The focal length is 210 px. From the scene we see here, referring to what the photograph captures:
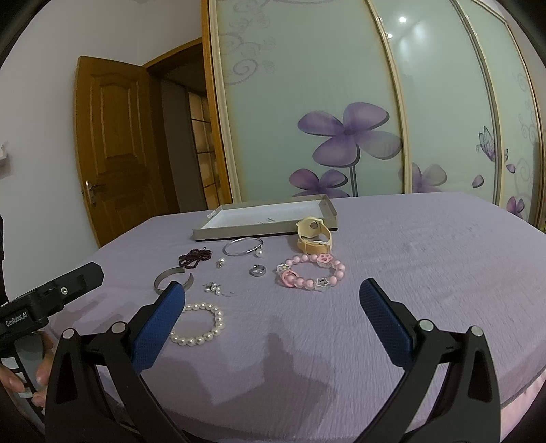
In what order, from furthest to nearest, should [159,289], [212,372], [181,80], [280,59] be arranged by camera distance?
1. [181,80]
2. [280,59]
3. [159,289]
4. [212,372]

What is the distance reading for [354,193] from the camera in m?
0.918

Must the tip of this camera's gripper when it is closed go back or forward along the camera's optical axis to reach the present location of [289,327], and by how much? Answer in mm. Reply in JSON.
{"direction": "forward", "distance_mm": 57}

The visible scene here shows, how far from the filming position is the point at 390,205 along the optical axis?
1.559ft

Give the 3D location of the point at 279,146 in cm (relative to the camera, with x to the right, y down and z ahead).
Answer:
(3.2, -33.7, 89.8)

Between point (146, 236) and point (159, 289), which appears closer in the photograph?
point (159, 289)

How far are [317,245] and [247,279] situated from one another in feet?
0.369

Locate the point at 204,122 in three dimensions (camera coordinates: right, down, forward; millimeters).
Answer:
(-1072, -1557, 2939)

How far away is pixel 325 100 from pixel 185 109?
89.93 inches

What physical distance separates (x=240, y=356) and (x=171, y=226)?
20.10 inches

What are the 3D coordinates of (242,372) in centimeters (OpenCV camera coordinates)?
(-2.5, 12.6, 14.1)

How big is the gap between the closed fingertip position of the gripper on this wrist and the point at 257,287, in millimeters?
139

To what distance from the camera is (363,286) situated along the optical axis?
10.2cm

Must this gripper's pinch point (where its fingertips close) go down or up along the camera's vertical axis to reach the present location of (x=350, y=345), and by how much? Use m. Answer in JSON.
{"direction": "down", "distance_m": 0.072}

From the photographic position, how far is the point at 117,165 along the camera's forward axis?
1.231m

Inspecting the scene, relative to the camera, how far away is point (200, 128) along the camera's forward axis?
280.1 cm

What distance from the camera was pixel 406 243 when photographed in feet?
0.966

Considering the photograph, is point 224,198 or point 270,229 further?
point 224,198

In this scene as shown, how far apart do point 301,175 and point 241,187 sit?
0.289 m

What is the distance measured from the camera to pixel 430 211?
401 mm

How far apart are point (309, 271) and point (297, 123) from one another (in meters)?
0.763

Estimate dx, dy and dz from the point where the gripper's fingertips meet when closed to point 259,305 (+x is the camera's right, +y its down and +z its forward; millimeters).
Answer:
(-16, 59, 96)

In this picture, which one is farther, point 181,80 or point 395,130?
point 181,80

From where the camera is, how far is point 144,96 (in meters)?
1.424

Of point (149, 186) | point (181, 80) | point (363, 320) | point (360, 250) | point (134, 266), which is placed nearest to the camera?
point (363, 320)

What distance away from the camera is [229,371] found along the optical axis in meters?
0.142

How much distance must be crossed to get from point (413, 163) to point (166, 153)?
2.068 metres
